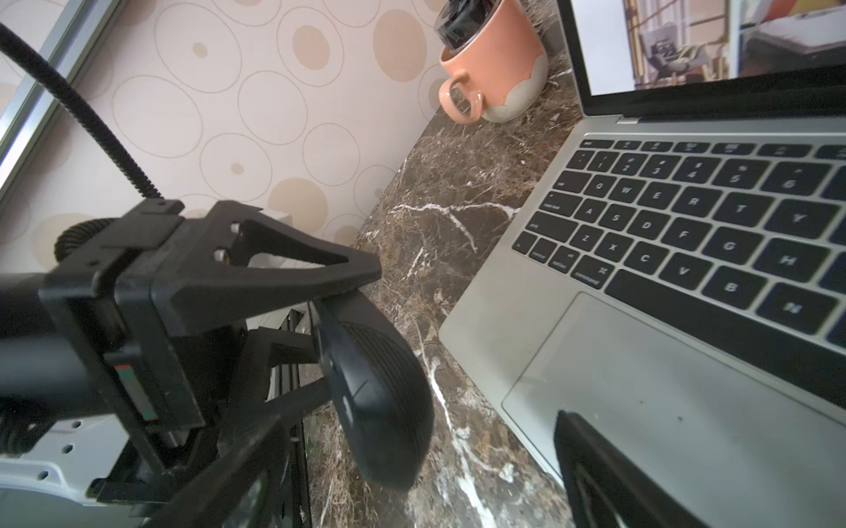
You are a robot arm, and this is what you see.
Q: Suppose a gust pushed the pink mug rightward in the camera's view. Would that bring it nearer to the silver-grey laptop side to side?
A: Yes.
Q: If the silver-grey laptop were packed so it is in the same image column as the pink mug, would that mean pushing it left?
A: Yes.
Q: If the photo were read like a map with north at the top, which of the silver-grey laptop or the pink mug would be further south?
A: The silver-grey laptop.
